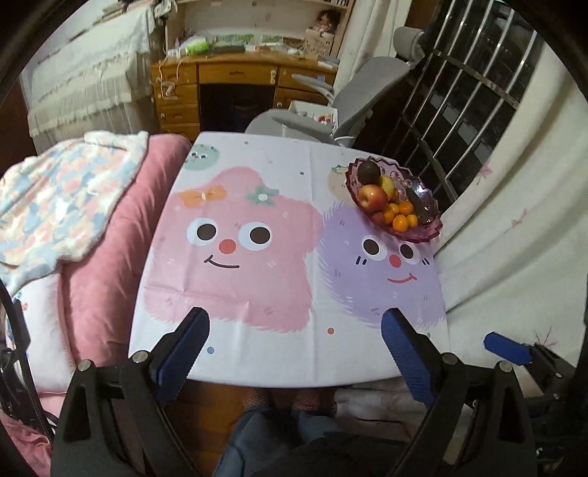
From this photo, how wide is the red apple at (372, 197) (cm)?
~6.9 cm.
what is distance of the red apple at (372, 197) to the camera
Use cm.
~47.0 cm.
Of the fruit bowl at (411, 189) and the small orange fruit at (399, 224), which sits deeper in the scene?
The fruit bowl.
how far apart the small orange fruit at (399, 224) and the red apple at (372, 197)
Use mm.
~90 mm.
